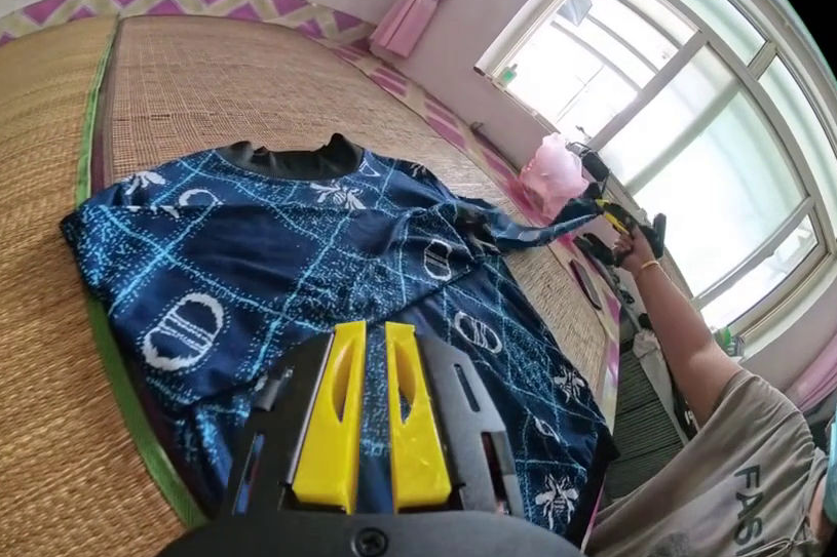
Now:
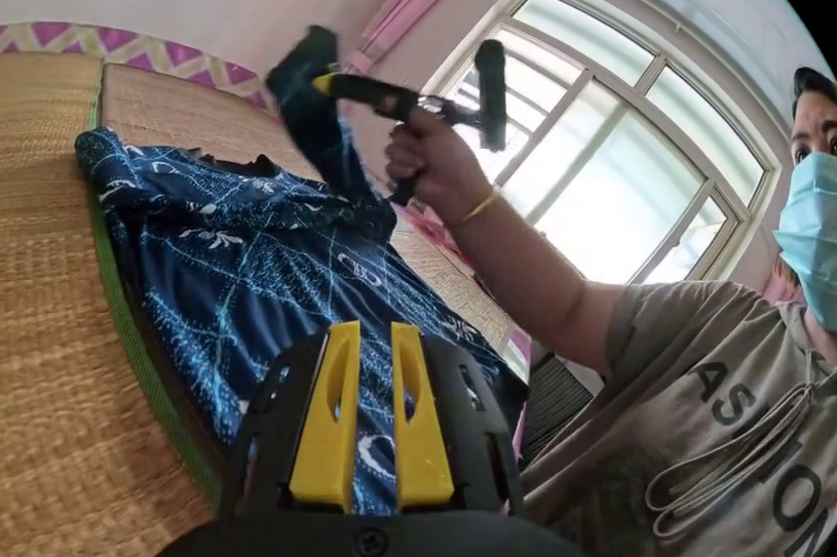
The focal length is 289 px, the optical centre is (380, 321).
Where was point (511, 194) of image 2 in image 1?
[613, 156]
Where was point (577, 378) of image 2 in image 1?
[648, 375]
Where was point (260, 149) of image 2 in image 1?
[328, 110]
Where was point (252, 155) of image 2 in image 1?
[321, 127]
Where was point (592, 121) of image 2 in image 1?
[703, 92]
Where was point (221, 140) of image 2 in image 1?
[276, 105]
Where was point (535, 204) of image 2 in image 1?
[637, 172]
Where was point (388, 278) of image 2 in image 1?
[506, 328]
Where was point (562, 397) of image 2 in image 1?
[628, 391]
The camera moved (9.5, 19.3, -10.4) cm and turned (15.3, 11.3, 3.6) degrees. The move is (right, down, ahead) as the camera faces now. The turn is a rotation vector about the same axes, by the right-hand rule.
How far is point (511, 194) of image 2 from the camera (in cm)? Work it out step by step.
In image 1: (613, 156)
Lens distortion: too large to triangulate
Depth: about 152.7 cm
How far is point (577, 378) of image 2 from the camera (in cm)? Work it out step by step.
In image 1: (648, 375)
Lens distortion: too large to triangulate
Depth: about 127.0 cm
